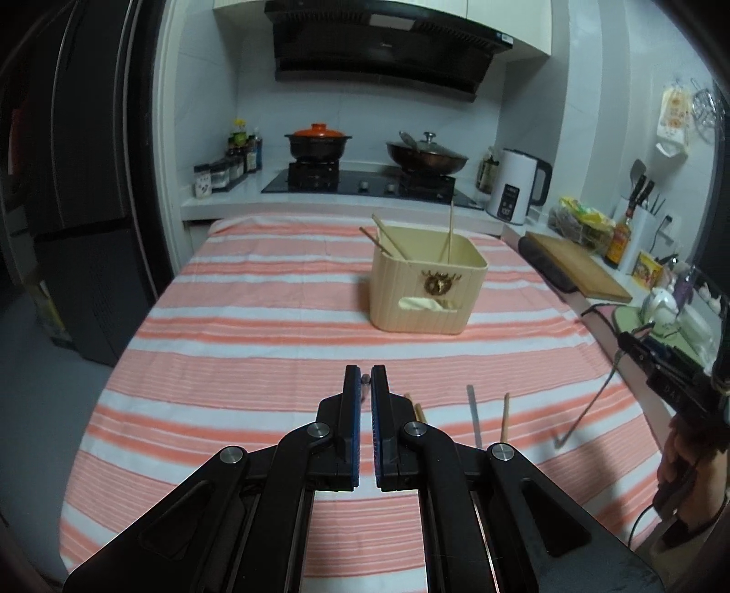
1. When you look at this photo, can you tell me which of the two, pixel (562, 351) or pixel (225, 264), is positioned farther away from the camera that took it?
Pixel (225, 264).
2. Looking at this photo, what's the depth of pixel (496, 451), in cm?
6.2 centimeters.
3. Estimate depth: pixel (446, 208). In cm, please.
84.2 centimeters.
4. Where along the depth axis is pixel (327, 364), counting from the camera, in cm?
36.9 centimeters.
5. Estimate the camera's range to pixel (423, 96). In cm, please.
103.8 centimeters.
